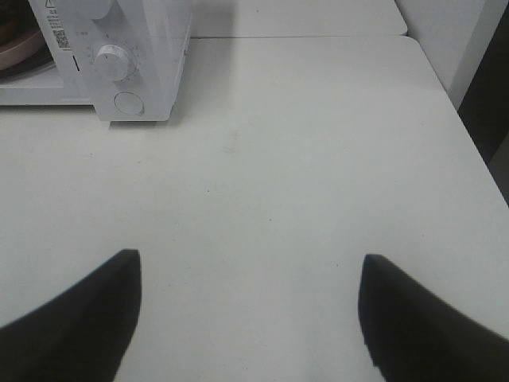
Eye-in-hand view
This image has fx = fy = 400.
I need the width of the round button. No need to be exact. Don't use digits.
three centimetres

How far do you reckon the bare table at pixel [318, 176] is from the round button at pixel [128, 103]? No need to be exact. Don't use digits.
twenty-five centimetres

